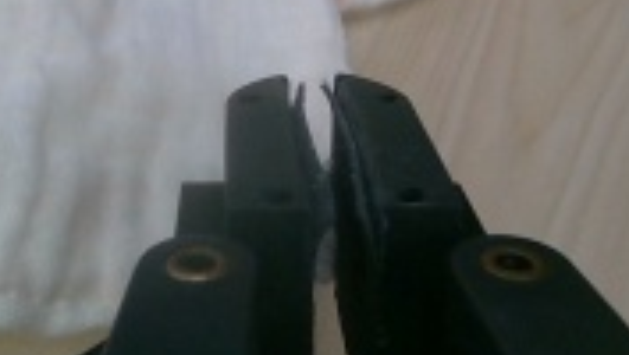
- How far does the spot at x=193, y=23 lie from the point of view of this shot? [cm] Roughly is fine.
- 15 centimeters
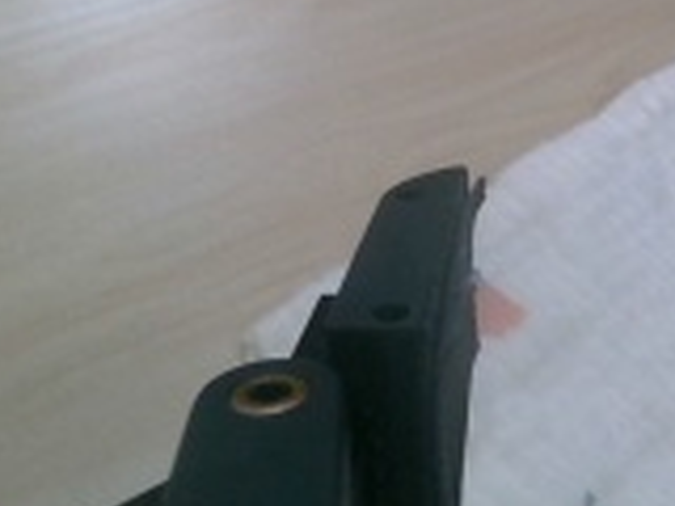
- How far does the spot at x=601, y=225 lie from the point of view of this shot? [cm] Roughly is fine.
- 26 centimeters
